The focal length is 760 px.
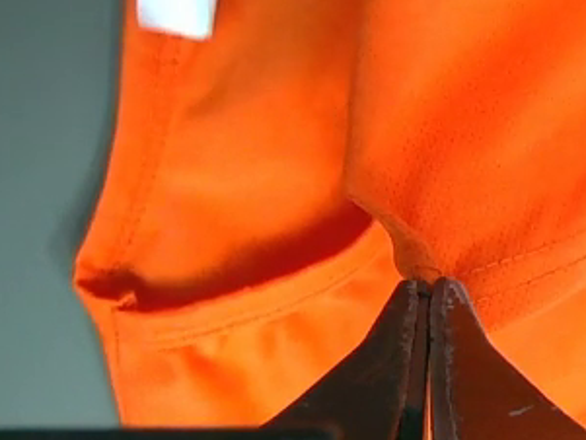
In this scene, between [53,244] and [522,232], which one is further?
[53,244]

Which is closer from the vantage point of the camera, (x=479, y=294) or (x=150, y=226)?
(x=479, y=294)

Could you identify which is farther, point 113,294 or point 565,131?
point 113,294

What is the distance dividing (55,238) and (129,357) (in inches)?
1.59

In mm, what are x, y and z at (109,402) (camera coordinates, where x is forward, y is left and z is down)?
(238, 53, 54)

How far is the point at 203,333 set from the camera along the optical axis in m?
0.222

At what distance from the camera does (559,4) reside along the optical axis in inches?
6.94

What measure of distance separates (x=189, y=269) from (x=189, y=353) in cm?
2.8

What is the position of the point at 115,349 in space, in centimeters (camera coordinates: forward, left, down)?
(22.0, 4.7, 3.5)

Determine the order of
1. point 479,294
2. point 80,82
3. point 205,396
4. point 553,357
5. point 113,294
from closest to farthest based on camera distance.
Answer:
point 479,294, point 80,82, point 113,294, point 205,396, point 553,357

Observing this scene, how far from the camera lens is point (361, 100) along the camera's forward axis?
0.164m

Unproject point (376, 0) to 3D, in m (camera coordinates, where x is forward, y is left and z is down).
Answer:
(0.162, -0.018, -0.047)

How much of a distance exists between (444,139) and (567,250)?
1.49 inches

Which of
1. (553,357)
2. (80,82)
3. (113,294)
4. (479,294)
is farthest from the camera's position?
(553,357)

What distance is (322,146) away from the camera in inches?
7.96

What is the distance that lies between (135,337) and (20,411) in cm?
4.2

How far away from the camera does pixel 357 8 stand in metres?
0.185

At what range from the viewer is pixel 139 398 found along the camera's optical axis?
0.232 metres

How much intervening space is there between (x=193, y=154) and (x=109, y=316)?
5.1 centimetres

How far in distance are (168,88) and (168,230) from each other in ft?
0.127

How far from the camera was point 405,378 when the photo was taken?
3.67 inches

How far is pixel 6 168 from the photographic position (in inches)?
7.58

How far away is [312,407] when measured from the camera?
0.281 feet
